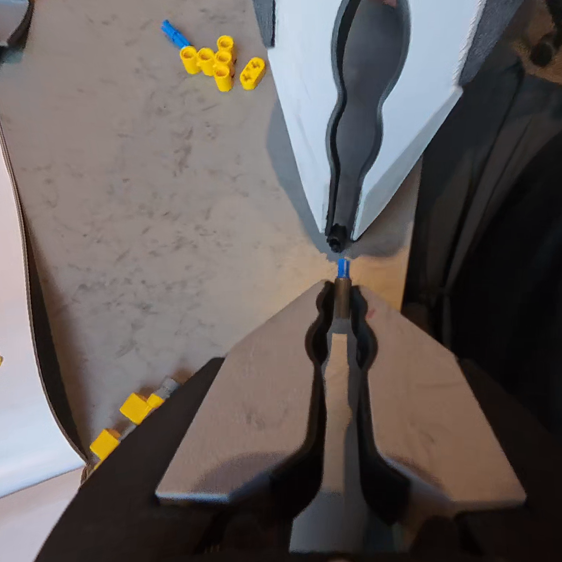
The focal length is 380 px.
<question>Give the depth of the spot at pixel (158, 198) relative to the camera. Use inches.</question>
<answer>7.3 inches</answer>
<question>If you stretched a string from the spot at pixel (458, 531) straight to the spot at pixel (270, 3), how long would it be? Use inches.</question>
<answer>5.8 inches</answer>
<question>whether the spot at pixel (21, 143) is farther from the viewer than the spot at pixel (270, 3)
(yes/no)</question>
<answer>yes</answer>
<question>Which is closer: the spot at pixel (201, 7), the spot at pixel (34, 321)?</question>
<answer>the spot at pixel (34, 321)</answer>
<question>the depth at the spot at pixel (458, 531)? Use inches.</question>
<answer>2.1 inches</answer>
